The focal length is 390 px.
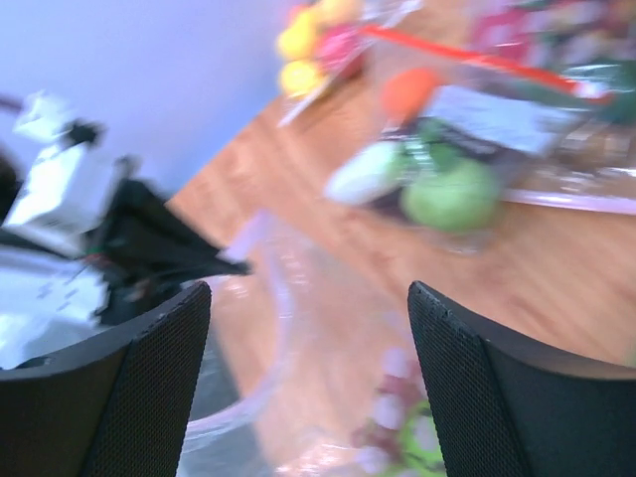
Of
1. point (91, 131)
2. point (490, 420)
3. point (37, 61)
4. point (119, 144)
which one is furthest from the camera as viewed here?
point (119, 144)

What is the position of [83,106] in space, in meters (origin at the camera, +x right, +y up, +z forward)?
(-0.391, 0.221, 0.648)

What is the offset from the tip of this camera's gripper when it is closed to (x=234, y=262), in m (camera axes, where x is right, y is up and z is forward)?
(-0.065, -0.001, 0.170)

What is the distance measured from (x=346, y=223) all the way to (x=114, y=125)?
0.466 m

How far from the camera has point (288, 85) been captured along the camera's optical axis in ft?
2.128

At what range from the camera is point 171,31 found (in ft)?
2.067

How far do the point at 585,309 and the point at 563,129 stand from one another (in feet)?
0.591

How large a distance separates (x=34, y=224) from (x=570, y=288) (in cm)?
45.7

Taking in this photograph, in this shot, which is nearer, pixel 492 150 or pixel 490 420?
pixel 490 420

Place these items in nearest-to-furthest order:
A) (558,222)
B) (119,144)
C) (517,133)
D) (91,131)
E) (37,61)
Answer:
(91,131) → (517,133) → (558,222) → (37,61) → (119,144)

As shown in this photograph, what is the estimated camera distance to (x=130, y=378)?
0.271 feet

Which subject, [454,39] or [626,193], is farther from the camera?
[454,39]

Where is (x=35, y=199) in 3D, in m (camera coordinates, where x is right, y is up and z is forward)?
(-0.147, 0.020, 0.201)

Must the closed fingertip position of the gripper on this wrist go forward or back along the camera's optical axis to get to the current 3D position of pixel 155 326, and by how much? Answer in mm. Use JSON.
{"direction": "back", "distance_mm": 52}

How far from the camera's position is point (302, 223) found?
59.7 centimetres

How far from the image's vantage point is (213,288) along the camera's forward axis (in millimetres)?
645

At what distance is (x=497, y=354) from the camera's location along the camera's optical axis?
0.080 metres

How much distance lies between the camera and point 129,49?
0.621 m

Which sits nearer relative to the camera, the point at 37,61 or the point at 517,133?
the point at 517,133

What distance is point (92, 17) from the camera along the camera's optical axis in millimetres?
570

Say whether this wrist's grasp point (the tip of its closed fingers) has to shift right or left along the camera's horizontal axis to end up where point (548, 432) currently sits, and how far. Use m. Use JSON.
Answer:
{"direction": "right", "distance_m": 0.040}

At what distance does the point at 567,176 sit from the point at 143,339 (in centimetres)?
45.3

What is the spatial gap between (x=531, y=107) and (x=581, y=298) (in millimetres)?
198

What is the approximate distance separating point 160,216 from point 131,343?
20.9cm

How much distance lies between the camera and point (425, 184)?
16.06 inches

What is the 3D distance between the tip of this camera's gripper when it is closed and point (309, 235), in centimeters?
43.4

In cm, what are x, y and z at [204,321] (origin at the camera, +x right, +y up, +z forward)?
(-4.0, -3.1, 14.0)
